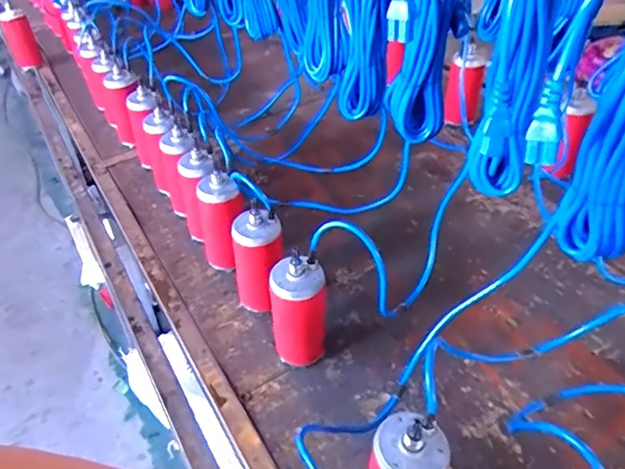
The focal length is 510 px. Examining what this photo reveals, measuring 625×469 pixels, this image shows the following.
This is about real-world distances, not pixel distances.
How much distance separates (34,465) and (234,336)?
48.0 cm

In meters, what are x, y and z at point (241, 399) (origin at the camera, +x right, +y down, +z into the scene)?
(-0.104, 0.243, 0.750)

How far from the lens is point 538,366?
79.5 centimetres

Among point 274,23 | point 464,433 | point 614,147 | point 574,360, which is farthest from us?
point 274,23

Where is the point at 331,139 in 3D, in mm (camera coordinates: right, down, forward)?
(42, -220, 1190)

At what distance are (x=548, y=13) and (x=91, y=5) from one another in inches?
54.85

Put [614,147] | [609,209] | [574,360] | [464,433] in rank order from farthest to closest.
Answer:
[574,360]
[464,433]
[609,209]
[614,147]

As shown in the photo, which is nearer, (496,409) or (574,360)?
(496,409)

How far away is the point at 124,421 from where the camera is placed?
5.137 ft

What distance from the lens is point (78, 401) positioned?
158.2 centimetres

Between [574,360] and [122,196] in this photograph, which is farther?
[122,196]

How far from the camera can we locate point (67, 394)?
1.60m

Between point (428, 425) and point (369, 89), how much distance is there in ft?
1.43

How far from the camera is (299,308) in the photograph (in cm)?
69.0

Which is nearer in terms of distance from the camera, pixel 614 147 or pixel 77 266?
pixel 614 147

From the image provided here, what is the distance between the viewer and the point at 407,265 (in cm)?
90.6

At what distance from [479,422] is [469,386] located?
0.05 m

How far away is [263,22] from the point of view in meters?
0.92

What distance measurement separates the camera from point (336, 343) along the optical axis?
0.80 metres

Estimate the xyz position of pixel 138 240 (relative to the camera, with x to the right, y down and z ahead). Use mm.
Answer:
(-346, 12, 1002)

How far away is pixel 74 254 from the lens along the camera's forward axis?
1.95 m

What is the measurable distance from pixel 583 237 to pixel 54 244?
2.00 metres

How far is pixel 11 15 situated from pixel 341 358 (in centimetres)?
140.9
